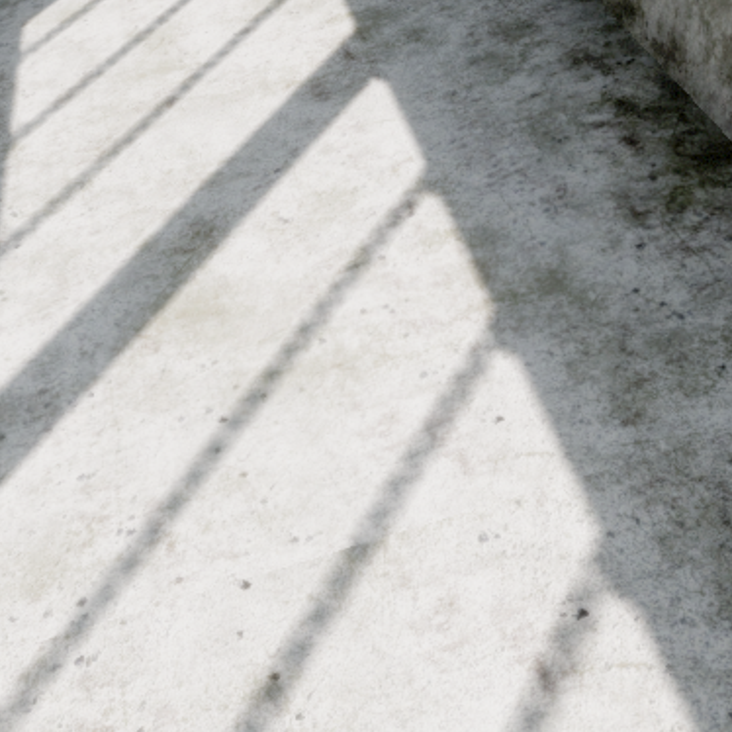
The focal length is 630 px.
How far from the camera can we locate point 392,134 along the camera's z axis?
242cm

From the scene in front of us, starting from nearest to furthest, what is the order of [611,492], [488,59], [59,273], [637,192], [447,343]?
[611,492] → [447,343] → [637,192] → [59,273] → [488,59]

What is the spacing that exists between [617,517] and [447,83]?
1.85 meters

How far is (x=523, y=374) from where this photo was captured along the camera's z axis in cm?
175

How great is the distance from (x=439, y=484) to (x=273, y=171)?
1420mm

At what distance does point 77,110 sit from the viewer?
2851 mm

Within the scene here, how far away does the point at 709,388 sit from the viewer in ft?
5.36

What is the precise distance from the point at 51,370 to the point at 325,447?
0.97 meters

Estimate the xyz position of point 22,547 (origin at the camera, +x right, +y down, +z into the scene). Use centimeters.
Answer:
(-93, 49, 170)

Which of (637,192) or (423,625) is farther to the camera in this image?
(637,192)

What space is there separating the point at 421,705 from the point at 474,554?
0.35m

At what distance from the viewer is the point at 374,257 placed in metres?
2.08

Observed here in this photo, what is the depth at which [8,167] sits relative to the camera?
106 inches

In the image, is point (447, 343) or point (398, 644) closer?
point (398, 644)

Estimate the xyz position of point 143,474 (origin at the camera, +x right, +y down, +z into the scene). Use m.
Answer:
(-0.62, 0.31, 1.76)

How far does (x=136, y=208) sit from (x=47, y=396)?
2.71ft

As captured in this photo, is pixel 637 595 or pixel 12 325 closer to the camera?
pixel 637 595

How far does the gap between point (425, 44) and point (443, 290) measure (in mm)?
1369

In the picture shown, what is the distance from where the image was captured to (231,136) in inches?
101

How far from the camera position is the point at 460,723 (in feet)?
4.28

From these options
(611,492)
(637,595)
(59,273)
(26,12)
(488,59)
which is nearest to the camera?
(637,595)

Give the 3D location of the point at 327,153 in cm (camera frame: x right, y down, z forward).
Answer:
(-14, -81, 241)

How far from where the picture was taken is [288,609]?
149cm
